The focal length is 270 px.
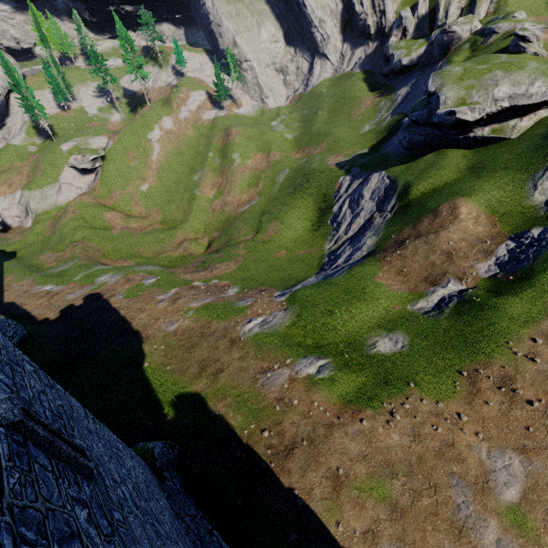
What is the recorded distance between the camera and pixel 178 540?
8258 mm

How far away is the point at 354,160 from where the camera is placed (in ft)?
143

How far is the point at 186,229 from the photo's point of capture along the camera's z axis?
51344 millimetres

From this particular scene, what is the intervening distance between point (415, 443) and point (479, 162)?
1061 inches

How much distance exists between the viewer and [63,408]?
7.42 metres

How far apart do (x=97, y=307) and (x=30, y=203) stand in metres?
41.8

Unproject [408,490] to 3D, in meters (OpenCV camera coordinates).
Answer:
(5.75, 9.28, 11.77)

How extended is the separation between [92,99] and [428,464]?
95623mm

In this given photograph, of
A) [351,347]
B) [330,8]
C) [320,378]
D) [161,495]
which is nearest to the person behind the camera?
[161,495]

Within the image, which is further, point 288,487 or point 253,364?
point 253,364

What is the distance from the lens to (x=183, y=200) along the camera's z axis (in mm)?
56000

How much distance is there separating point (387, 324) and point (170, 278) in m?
24.9

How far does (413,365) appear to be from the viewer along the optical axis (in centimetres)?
1639

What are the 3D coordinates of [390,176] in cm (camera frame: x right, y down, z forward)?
(1418, -1179, 3325)

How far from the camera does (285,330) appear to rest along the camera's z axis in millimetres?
22359

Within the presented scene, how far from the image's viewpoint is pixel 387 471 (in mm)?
12383

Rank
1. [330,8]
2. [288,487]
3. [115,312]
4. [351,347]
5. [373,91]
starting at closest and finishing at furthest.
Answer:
[288,487] < [351,347] < [115,312] < [373,91] < [330,8]

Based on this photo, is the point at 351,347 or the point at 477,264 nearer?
the point at 351,347

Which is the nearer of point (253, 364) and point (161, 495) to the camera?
point (161, 495)

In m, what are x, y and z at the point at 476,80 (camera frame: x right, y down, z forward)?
(19.91, -18.98, 26.94)

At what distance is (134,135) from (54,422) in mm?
70639

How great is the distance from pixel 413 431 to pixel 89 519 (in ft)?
45.4

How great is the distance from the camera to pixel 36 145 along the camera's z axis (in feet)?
205
